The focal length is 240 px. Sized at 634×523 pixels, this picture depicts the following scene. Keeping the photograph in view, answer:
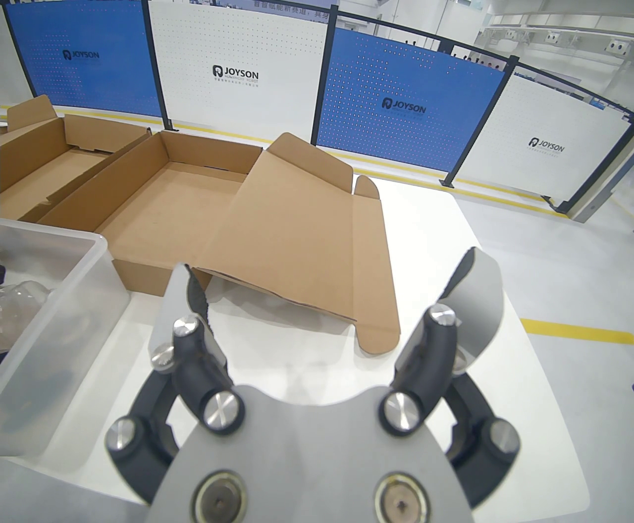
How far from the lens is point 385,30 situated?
1.813m

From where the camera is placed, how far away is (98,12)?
66.47 inches

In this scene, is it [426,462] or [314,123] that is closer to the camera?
[426,462]

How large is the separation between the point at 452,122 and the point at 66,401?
2729 mm

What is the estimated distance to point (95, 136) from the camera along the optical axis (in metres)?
0.464

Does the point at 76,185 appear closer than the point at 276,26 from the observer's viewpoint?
Yes

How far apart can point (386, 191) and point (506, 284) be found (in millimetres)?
1493

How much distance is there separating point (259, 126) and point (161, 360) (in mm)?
2650

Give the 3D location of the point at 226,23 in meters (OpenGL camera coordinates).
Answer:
(-0.707, 1.802, -1.748)

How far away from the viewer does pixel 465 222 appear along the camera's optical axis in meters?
0.519

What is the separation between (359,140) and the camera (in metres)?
2.320

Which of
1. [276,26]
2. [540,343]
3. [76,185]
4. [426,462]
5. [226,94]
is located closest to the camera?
[426,462]

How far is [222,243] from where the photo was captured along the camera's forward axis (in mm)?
288

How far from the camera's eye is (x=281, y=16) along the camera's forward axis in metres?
1.704

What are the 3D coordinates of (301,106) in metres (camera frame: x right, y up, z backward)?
(-0.132, 1.343, -2.158)

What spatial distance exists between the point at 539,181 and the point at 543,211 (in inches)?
12.43

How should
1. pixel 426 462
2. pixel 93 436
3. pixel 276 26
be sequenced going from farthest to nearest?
pixel 276 26 > pixel 93 436 > pixel 426 462

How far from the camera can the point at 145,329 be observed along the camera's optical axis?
0.267m

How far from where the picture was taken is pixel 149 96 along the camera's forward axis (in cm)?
218.1

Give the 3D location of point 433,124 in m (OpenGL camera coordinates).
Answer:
(1.076, 1.164, -2.126)

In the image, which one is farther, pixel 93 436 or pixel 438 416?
pixel 438 416

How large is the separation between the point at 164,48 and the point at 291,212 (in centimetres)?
259.0

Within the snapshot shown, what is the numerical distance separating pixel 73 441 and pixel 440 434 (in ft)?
1.166
